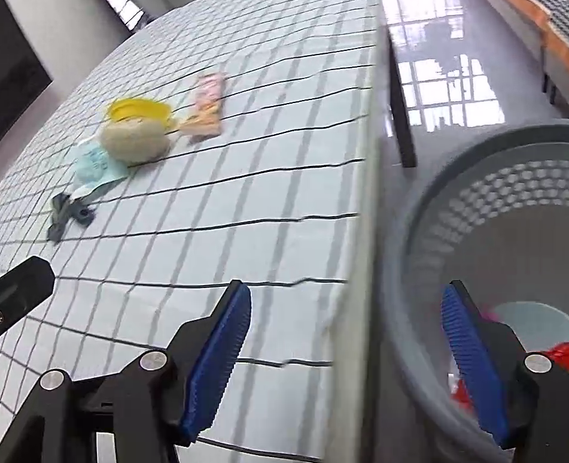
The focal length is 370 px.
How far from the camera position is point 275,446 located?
14.6 cm

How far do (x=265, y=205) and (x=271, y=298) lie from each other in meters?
0.074

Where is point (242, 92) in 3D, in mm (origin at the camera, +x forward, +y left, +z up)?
(380, 49, 149)

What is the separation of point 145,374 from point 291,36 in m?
0.465

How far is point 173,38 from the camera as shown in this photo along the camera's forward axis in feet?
2.316

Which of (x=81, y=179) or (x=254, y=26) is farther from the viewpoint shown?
(x=254, y=26)

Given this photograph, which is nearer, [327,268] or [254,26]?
[327,268]

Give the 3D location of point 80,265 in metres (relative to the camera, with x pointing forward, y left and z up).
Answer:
(0.302, 0.190, -0.034)

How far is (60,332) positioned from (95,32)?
84.26 inches

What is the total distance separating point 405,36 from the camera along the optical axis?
1.863 m

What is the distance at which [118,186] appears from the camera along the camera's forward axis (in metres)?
0.360

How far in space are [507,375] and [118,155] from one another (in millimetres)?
361

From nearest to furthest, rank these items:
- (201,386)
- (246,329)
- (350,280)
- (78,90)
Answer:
(201,386) → (246,329) → (350,280) → (78,90)

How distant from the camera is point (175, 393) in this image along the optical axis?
0.243ft

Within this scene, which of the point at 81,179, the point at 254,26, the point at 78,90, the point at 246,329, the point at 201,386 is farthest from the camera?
the point at 78,90

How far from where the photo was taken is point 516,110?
1.188 meters

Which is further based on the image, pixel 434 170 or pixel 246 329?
pixel 434 170

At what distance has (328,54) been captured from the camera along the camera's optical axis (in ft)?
1.199

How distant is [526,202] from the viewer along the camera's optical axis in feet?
0.914

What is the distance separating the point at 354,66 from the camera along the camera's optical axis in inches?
12.94

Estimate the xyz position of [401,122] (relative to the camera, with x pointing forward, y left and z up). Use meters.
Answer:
(1.086, -0.365, 0.345)

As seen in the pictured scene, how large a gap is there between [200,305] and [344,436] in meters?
0.116

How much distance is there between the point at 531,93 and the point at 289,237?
1535 mm
